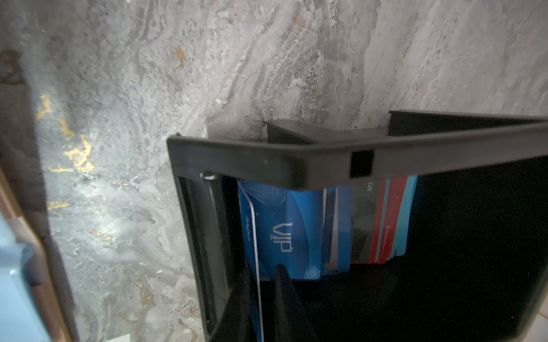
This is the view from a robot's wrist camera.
Seen from the camera, to align the gripper with the darker card at pixel x=366, y=207, should I move the gripper left or right?
Right.
If the picture stays fixed, which way must the frame move to put the darker card at pixel x=366, y=207 in the centre, right or left?
Right.
